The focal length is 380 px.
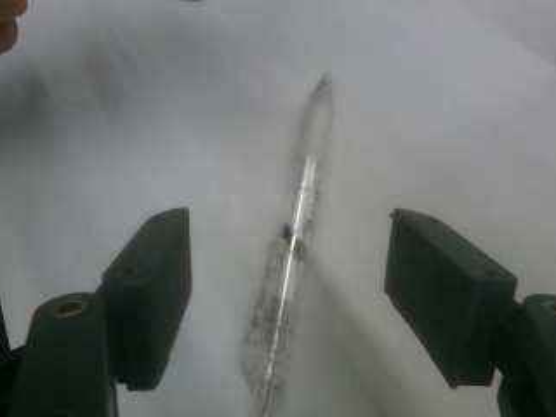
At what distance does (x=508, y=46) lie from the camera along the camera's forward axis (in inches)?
7.58

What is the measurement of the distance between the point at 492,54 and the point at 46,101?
9.16 inches

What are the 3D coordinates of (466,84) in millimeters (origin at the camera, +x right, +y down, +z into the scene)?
(89, -59, 183)

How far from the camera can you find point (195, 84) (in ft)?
0.64

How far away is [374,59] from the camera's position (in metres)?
0.20

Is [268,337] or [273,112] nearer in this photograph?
[268,337]

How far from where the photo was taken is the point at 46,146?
183 millimetres

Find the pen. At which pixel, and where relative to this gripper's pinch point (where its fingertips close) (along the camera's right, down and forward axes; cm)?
(296, 242), offset (0.5, 0.6, 2.7)

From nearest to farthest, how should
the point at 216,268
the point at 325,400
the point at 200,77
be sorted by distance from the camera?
the point at 325,400, the point at 216,268, the point at 200,77

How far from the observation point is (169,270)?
0.08 meters

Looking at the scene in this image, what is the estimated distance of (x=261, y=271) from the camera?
0.14m

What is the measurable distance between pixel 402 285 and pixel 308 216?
0.190 ft

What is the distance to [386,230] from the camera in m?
0.15

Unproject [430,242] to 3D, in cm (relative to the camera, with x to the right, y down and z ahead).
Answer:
(3.2, 0.7, 8.3)

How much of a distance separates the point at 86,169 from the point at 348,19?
6.31 inches

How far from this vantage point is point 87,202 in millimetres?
165

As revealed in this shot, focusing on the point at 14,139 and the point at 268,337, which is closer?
the point at 268,337

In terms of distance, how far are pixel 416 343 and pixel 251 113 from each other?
0.12 metres
